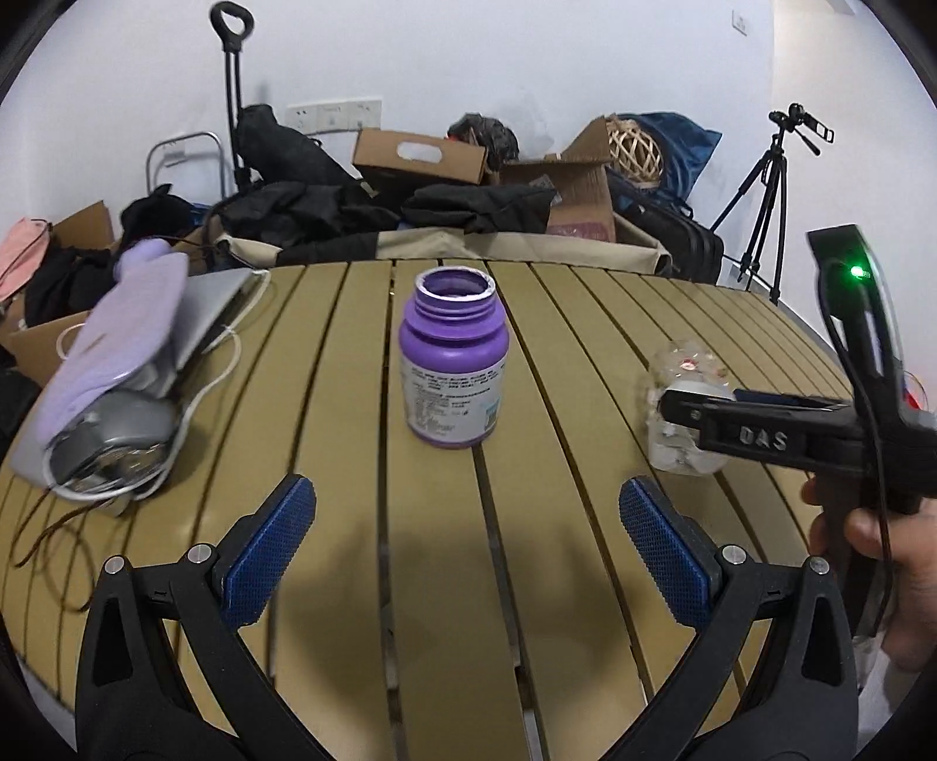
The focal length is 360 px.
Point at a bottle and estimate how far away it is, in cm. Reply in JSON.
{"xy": [454, 331], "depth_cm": 17.6}
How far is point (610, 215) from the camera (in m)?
0.588
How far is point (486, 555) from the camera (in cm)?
17.1
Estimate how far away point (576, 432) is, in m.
0.241
